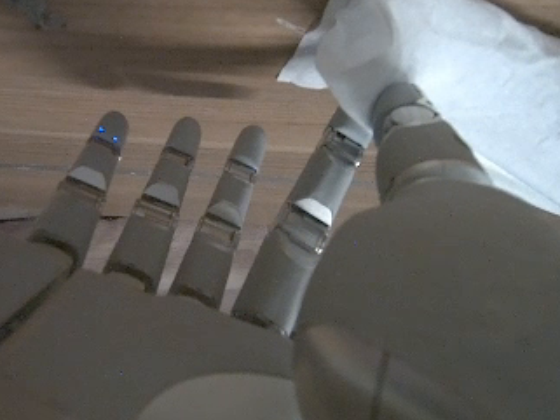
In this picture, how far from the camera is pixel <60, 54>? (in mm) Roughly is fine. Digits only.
153
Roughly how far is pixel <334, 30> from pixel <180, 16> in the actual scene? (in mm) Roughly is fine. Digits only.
54
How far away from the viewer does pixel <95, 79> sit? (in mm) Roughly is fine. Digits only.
173
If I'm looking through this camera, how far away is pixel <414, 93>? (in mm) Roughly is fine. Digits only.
124
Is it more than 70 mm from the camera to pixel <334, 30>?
yes
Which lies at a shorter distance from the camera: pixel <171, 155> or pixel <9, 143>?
pixel <171, 155>
